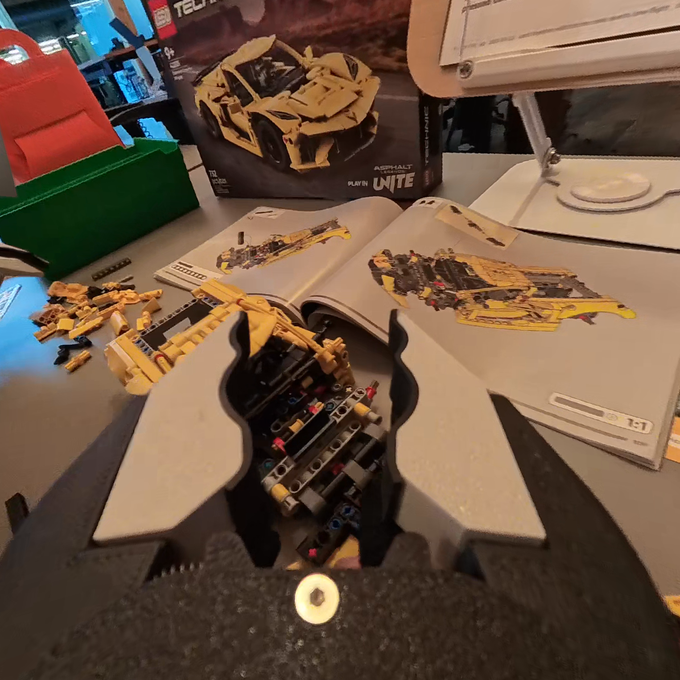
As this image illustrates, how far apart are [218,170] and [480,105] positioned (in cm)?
188.5

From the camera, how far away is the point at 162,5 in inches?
18.48

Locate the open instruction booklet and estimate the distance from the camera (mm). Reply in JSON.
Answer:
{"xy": [520, 340], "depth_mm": 255}

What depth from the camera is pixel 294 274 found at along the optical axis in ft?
1.117

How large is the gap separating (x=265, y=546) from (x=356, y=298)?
0.174m

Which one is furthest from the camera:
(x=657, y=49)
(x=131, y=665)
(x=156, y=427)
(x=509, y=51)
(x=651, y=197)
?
(x=651, y=197)

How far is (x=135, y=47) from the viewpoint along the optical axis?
2.904 m

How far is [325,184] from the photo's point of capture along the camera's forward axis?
507 millimetres

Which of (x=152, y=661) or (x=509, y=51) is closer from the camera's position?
(x=152, y=661)

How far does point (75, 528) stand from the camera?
0.059 m

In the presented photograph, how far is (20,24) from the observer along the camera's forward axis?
4730 millimetres

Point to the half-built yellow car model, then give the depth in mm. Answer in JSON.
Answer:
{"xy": [260, 335], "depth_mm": 211}

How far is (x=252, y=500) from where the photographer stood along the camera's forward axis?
0.194 metres

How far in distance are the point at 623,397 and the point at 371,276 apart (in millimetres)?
179

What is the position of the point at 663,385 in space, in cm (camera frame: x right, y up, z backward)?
(18.1, -2.6, -21.1)

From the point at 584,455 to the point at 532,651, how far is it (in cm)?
18.1

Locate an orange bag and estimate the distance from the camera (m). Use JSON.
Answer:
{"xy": [43, 108], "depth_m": 0.845}

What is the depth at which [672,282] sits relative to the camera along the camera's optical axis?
269 mm

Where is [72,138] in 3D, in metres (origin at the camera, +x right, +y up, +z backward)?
(-0.684, 0.512, -0.898)

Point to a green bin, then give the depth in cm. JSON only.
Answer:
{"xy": [94, 215], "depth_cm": 51.8}

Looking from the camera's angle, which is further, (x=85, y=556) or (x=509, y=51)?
(x=509, y=51)
